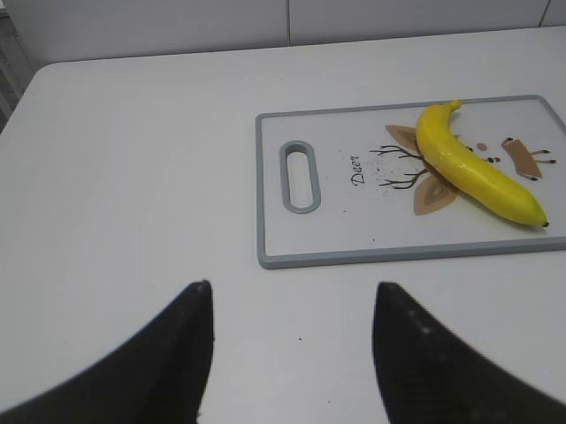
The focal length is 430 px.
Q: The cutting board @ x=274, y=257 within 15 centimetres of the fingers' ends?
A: no
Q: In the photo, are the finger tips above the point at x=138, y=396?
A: yes
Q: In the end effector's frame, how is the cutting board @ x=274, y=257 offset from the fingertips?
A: left: 1.5 centimetres, then down: 12.3 centimetres, then forward: 26.4 centimetres
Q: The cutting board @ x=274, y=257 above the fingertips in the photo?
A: yes
